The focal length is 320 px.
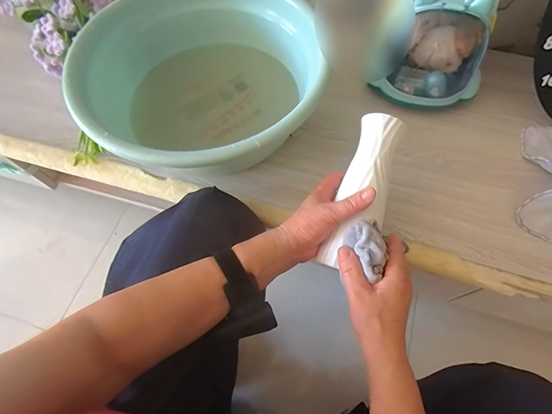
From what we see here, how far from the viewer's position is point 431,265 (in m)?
0.437

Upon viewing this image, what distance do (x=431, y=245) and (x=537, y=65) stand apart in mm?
315

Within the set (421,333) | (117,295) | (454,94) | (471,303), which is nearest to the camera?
(117,295)

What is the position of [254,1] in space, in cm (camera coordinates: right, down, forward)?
(-3.3, -32.0, 50.5)

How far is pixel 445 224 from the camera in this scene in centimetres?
46.8

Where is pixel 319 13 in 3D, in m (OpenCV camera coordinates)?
(0.097, -0.428, 0.705)

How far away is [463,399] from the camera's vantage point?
320mm

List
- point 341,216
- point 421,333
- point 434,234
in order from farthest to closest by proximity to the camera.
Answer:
point 421,333, point 434,234, point 341,216

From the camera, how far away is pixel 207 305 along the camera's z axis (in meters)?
0.332

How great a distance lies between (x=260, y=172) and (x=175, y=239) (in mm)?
184

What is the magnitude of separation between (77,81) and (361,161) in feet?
1.371

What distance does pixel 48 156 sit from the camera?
0.562 meters

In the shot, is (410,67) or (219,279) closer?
(219,279)

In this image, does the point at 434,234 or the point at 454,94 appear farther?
the point at 454,94

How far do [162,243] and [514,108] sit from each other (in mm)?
648

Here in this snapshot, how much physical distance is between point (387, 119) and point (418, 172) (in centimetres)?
15.7

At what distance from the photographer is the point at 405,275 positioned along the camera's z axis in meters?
0.328

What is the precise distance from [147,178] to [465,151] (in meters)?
0.532

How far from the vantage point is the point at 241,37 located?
2.135 ft

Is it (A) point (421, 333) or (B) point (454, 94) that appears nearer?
(B) point (454, 94)

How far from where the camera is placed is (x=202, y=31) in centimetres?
58.3

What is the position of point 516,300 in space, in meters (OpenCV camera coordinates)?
(0.432, 0.168, 0.546)

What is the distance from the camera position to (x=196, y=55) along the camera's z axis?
59.7 cm
